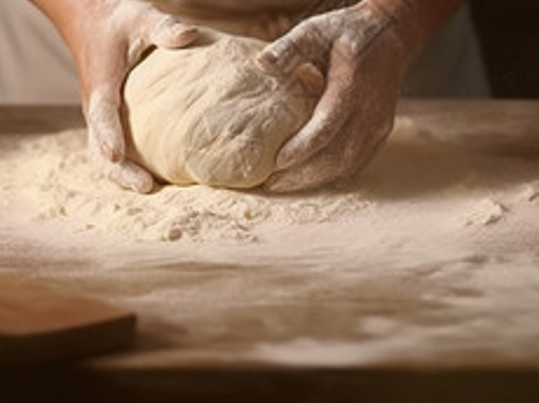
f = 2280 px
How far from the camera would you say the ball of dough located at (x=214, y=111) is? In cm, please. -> 195.8cm
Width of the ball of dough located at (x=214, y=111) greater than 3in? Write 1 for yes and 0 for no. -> 1
